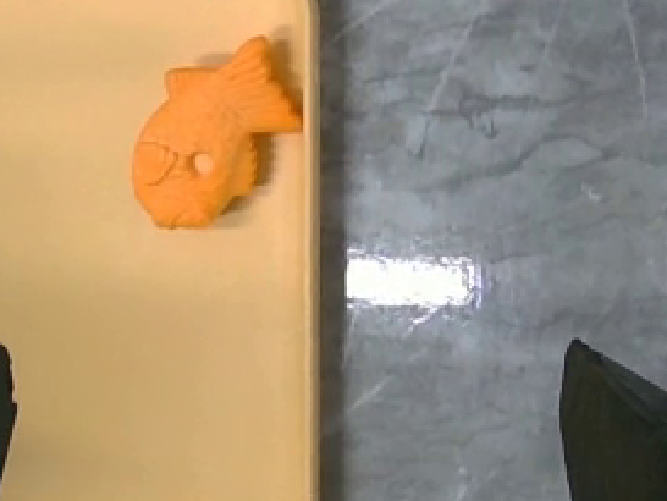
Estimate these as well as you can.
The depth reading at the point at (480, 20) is 26cm.
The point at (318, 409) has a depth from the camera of 30cm.
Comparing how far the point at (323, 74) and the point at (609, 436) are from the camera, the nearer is the point at (609, 436).
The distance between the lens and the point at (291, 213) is 29cm.
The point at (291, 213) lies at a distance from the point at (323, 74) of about 4cm.
